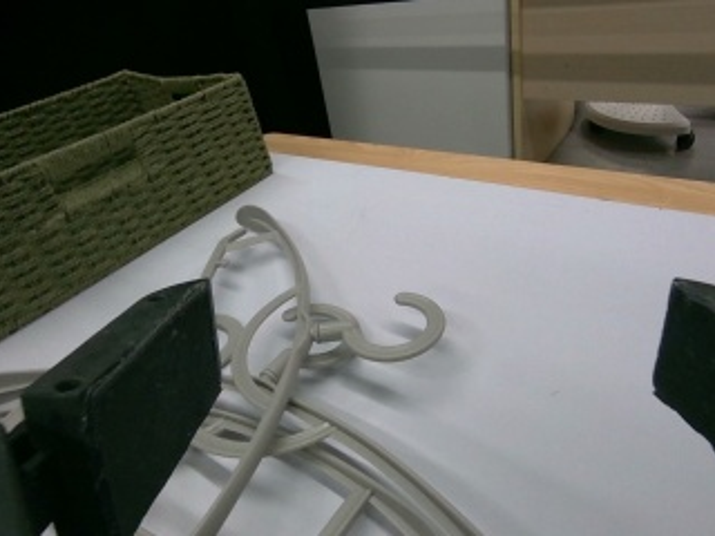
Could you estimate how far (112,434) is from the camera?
0.214 ft

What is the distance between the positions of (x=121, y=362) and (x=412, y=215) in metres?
0.404

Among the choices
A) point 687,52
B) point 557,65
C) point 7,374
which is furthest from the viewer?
point 557,65

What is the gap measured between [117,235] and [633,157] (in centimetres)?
169.2

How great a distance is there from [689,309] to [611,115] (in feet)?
6.241

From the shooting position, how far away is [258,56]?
58.67 inches

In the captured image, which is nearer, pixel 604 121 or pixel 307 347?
pixel 307 347

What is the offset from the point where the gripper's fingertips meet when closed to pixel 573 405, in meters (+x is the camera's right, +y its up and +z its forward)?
(0.102, -0.070, 0.148)

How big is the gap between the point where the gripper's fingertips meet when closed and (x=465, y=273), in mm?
269

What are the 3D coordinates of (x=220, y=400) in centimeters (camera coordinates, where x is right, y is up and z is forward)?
(-8.7, -8.6, 31.9)

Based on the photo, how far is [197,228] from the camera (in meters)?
0.525

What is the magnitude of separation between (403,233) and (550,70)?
1183 millimetres

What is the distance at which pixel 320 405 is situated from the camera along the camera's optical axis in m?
0.286

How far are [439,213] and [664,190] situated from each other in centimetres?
21.0

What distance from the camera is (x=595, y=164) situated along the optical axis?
1645 mm

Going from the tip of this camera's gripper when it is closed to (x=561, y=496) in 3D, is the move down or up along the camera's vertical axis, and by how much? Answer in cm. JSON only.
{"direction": "down", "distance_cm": 10.2}

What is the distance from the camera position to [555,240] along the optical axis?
38.3cm

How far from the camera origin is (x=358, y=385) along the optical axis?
305 mm

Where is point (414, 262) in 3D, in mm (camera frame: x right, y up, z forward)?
(47, 5, 397)

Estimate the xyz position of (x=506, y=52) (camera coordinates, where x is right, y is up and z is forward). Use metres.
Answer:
(0.430, 0.623, 1.369)

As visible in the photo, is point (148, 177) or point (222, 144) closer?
point (148, 177)

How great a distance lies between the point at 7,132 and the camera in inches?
23.95

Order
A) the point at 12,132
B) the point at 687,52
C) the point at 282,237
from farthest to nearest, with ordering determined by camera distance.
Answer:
1. the point at 687,52
2. the point at 12,132
3. the point at 282,237

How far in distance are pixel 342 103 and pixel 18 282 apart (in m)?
1.494

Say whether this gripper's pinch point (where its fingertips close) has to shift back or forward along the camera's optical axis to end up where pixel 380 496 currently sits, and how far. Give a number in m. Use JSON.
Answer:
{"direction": "forward", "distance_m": 0.126}

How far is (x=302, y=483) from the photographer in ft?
0.848
